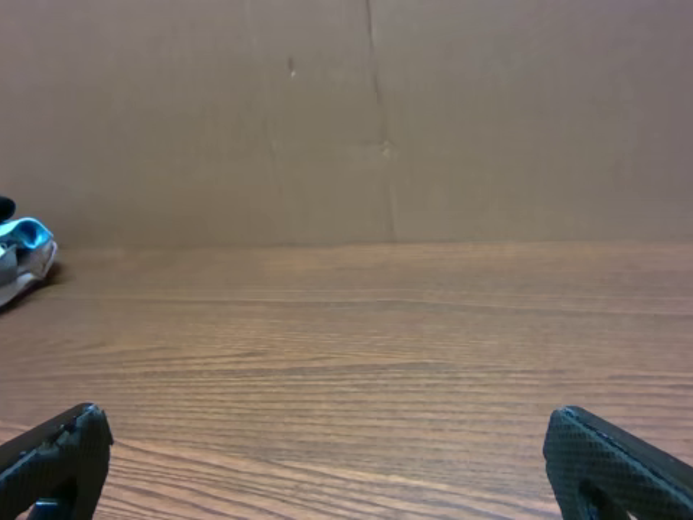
What is the depth value of the point at <12, 262>? Tell me briefly.

Close to 586 millimeters.

So how far away from us is the point at <631, 302> in this picture? Tell me briefly.

That's 454 millimeters.

Along the viewing direction, how far away is the point at <615, 194>? Tell me briefly.

Somewhere near 550 millimeters.

Is the point at <302, 244> nearer to the camera than the point at <438, 438>, or the other way round? Tell me briefly.

That would be the point at <438, 438>.

between the point at <220, 220> and the point at <402, 429> which is further from camera
Tell me briefly.

The farther one is the point at <220, 220>.

